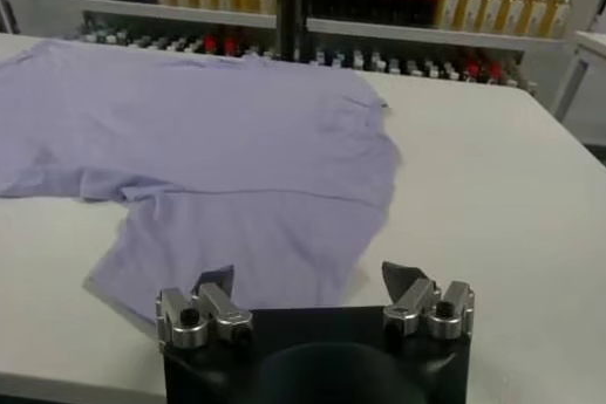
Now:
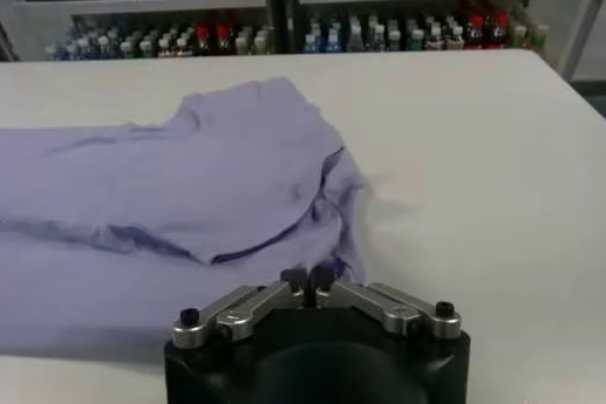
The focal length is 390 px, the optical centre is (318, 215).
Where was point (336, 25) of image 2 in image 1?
[341, 56]
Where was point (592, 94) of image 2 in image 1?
hidden
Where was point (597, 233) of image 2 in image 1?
[583, 249]
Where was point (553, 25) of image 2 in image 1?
[542, 83]
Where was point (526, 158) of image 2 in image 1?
[519, 179]
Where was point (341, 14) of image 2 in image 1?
[346, 48]
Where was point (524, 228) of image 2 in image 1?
[515, 238]
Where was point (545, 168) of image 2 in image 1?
[536, 189]
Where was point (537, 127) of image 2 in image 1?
[529, 154]
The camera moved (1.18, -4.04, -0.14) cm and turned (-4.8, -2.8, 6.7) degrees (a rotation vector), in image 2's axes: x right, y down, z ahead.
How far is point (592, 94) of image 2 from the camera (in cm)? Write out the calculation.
In image 1: hidden, so can't triangulate
Estimated depth ~ 210.0 cm
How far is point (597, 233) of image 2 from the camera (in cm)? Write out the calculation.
In image 1: (583, 249)
Lens distortion: small
Without the rotation = (583, 249) rotated by (4.8, 2.8, -6.7) degrees = (612, 184)
Shift in y = 184 - 233 = -49 px
Pixels from centre = 184 - 215 = -31 px
Depth = (focal length * move down - pixels from centre * move ahead) / shift = (390 * (-4.04) - (-31) * (-0.14)) / (-49) = (-1575.6 - 4.34) / (-49) = -1579.94 / (-49) = 32.2 cm
